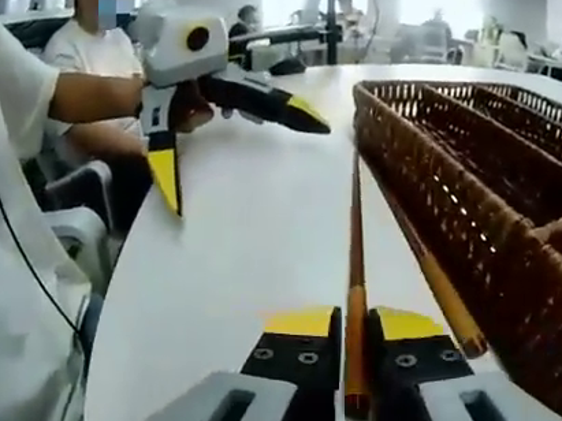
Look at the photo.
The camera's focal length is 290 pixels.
Prompt: How much is the distance from the point at (x=268, y=151) to the point at (x=538, y=349)?
1) 18.0 cm
2) 12.3 cm
3) 26.5 cm
Response: 3)

Prompt: In three-dimensional space, how far apart are the point at (x=305, y=129) and the point at (x=137, y=259)?
1) 30.8 cm
2) 11.4 cm
3) 6.9 cm
4) 18.7 cm
Response: 4)

Prompt: between the point at (x=268, y=151) and the point at (x=538, y=349) which is further from camera
1) the point at (x=268, y=151)
2) the point at (x=538, y=349)
Response: 1)

Prompt: Find the real distance, not the image one, between the point at (x=420, y=11) and the point at (x=524, y=220).
1) 668.1 cm
2) 422.3 cm
Response: 2)

Prompt: How far away from the viewer does the point at (x=420, y=11) sit?
1) 287.8 cm
2) 197.4 cm
Response: 1)

Prompt: distance from camera to the point at (x=137, y=259)?
1) 4.5 cm
2) 17.0 cm
3) 8.7 cm
Response: 2)

Prompt: Which of the two, the point at (x=488, y=30) or the point at (x=524, y=220), is further from the camera?
1) the point at (x=524, y=220)
2) the point at (x=488, y=30)
Response: 2)

